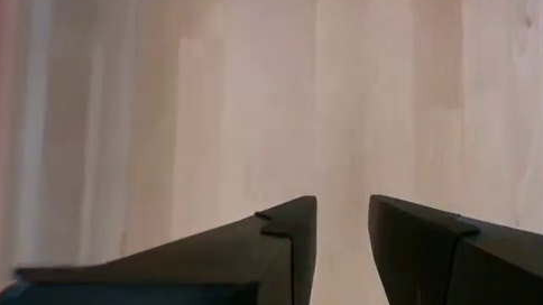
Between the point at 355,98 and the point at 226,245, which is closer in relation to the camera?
the point at 226,245

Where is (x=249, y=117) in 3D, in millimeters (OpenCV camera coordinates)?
(-21, -36, 378)

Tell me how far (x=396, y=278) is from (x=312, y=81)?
31.0cm

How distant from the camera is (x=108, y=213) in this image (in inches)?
15.23

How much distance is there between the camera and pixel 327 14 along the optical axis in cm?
38.7

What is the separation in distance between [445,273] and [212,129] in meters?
0.333

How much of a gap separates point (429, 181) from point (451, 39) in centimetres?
15.0

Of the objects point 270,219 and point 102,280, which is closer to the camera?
point 102,280

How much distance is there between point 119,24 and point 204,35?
95 millimetres

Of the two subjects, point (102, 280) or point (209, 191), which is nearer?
point (102, 280)

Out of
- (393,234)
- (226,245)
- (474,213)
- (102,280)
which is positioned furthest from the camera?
(474,213)

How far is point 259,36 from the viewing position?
1.290 feet

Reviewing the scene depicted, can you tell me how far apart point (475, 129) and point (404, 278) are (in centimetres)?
31.6

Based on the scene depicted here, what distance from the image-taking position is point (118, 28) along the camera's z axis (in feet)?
1.349

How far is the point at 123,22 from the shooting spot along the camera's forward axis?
0.412m

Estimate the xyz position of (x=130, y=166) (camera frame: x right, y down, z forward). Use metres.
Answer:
(-0.143, 0.014, 0.388)

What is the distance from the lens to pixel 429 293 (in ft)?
0.222

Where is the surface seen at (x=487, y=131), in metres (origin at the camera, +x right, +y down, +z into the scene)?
(0.214, -0.021, 0.339)

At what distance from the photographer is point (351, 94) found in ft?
1.212

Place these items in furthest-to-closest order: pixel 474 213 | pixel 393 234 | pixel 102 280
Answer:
1. pixel 474 213
2. pixel 393 234
3. pixel 102 280

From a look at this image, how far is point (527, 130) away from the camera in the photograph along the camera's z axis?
1.093 ft

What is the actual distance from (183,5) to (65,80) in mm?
151

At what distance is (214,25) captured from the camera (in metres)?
0.403
